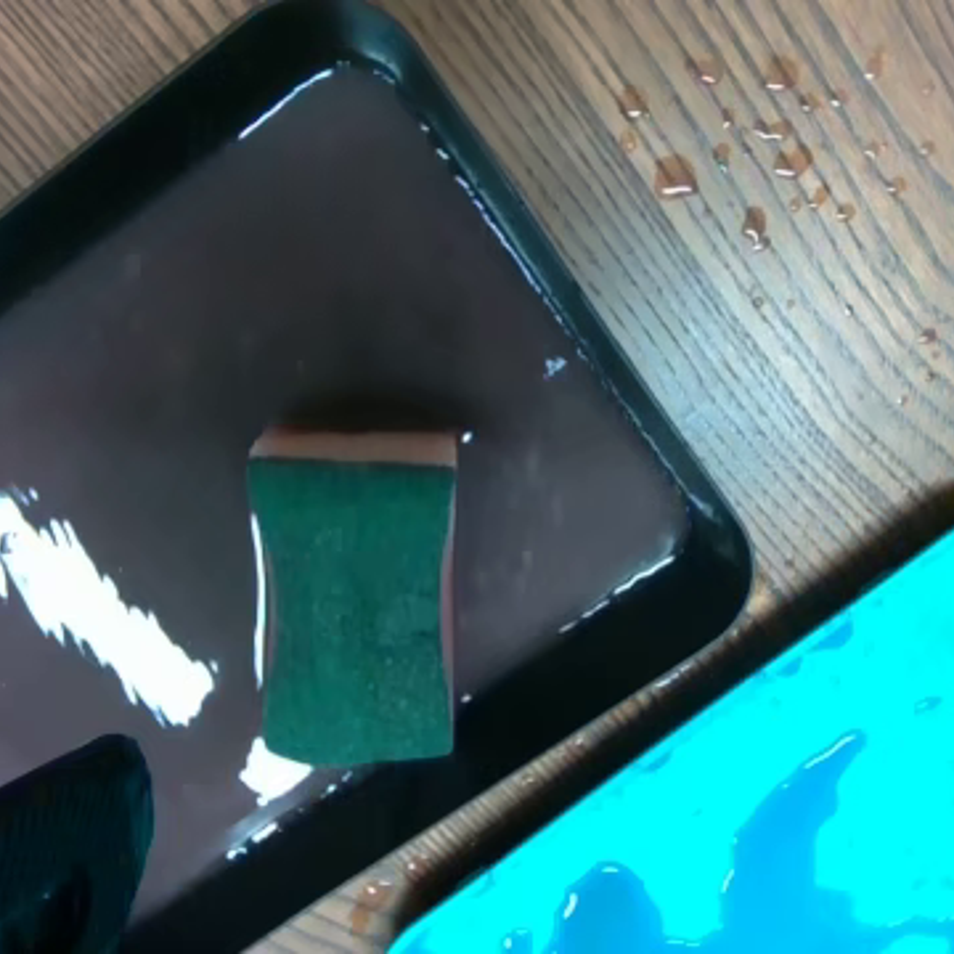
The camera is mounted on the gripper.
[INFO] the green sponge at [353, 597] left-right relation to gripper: left
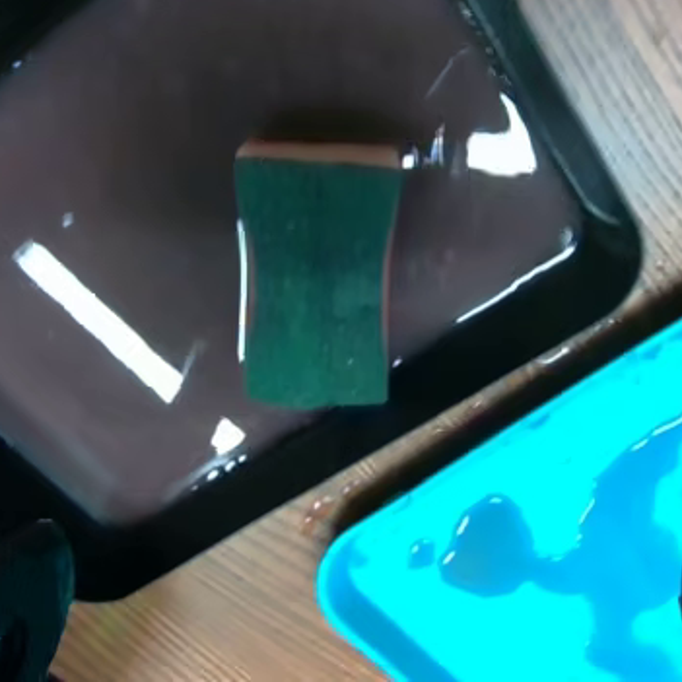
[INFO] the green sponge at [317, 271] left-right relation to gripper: left
